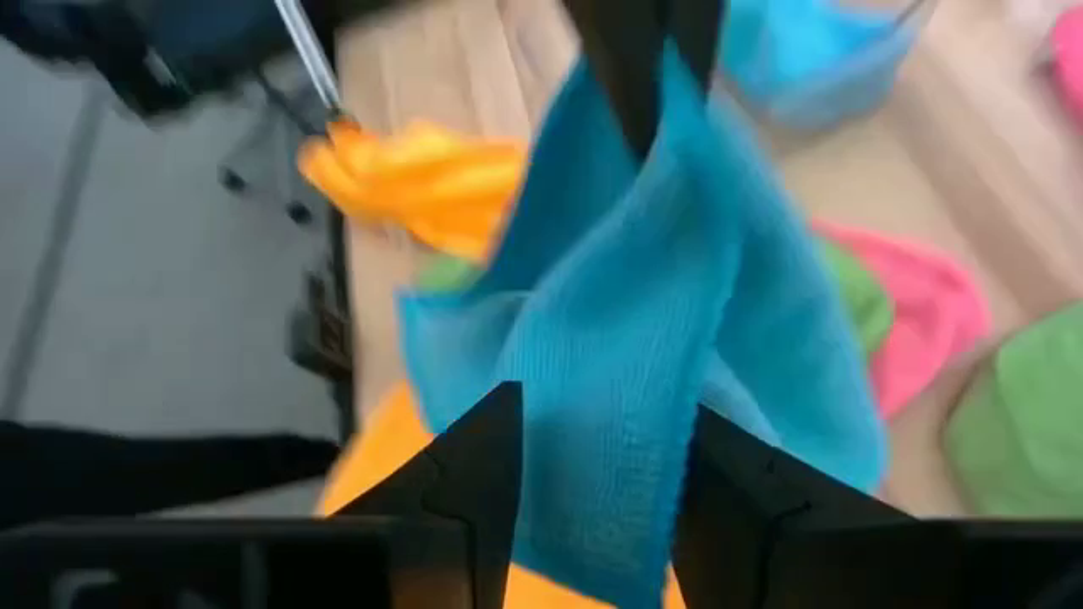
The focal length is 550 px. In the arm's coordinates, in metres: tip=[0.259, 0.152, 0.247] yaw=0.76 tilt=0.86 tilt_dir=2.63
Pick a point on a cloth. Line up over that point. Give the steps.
Cloth: at (637, 339)
Spot straight below the gripper: (589, 401)
Gap right in the picture ≈ 0.013 m
Gap up in the picture ≈ 0.005 m
Picture right, in the arm's axes = (cos(yaw), sin(yaw)) = (cos(0.76), sin(0.76)) = (0.725, 0.689)
Picture up, in the arm's axes = (-sin(yaw), cos(yaw)) = (-0.689, 0.725)
Move = gap right * picture right + gap up * picture up = 0.013 * (0.725, 0.689) + 0.005 * (-0.689, 0.725) = (0.006, 0.013) m
Target = tip + move = (0.259, 0.152) + (0.006, 0.013) = (0.265, 0.165) m
Length of the move = sqrt(0.006^2 + 0.013^2) = 0.014 m
Lined up before moving (within 0.02 m)? 0.014 < 0.02, so yes
